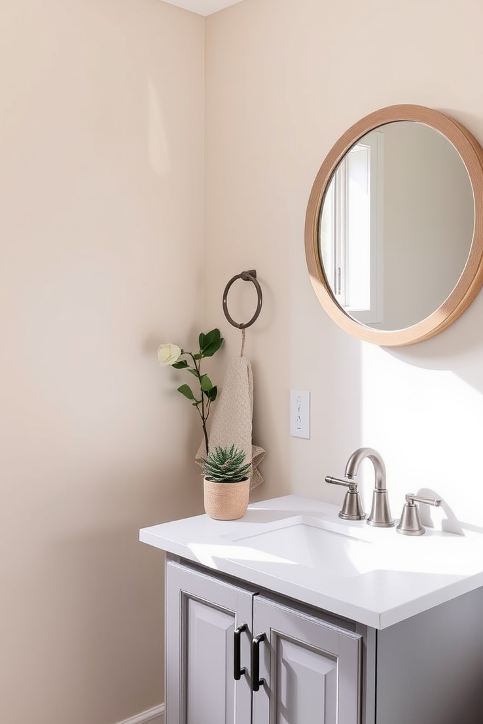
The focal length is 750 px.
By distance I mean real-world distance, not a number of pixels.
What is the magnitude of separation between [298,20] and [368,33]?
0.28m

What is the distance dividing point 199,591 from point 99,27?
5.46 feet

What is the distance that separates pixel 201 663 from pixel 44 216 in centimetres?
131

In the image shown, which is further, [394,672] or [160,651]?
[160,651]

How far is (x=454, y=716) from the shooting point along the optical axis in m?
1.63

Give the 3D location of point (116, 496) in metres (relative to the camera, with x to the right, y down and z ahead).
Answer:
(-0.40, 0.43, 2.39)

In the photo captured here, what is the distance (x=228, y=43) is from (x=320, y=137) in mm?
546

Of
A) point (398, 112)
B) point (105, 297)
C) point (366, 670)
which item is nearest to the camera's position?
point (366, 670)

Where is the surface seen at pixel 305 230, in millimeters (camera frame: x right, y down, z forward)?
(189, -384, 2195)

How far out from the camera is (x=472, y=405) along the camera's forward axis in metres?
1.85

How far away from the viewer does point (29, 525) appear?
2.19 metres

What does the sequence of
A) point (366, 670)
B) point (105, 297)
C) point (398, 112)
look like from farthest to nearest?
point (105, 297)
point (398, 112)
point (366, 670)

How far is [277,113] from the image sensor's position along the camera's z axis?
232 centimetres

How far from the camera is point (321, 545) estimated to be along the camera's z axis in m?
1.99

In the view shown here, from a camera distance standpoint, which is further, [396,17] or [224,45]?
[224,45]

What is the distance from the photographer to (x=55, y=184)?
2.21m

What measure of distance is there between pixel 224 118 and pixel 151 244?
49 cm

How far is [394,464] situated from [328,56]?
1175 millimetres

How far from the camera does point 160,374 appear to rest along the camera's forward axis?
2.48m

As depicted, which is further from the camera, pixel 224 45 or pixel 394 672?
pixel 224 45

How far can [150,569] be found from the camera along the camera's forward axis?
2.48 meters

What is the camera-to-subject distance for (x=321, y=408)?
7.29 feet

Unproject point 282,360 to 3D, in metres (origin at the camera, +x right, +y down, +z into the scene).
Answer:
(0.13, 0.00, 2.34)
